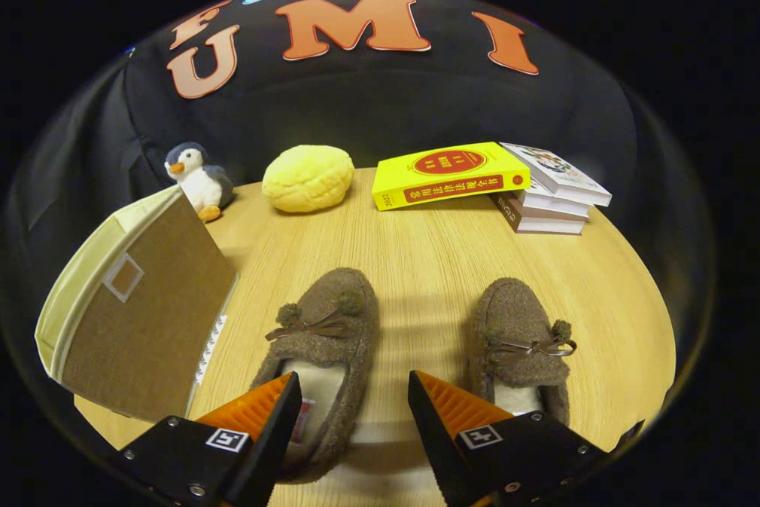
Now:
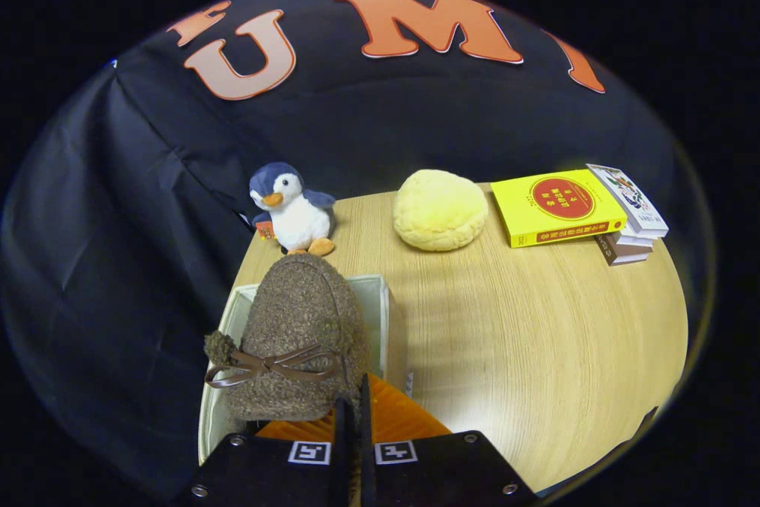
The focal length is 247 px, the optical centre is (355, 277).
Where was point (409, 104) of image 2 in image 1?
[317, 97]
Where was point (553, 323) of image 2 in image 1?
[409, 279]
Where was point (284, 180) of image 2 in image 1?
[188, 153]
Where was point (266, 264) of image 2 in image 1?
hidden
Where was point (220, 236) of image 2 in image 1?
hidden
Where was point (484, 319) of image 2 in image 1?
[318, 269]
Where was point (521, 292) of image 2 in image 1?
[372, 247]
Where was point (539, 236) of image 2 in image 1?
[407, 194]
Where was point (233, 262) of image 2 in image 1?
hidden
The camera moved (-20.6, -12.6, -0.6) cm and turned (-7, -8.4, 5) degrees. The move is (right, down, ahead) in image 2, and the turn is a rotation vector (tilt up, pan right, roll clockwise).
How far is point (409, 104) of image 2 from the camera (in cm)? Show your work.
Same point in image 1: (317, 97)
Lens distortion: too large to triangulate
Estimated depth ≈ 41.8 cm
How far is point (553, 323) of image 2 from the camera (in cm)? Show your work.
Same point in image 1: (409, 279)
Lens distortion: too large to triangulate
Estimated depth ≈ 29.4 cm
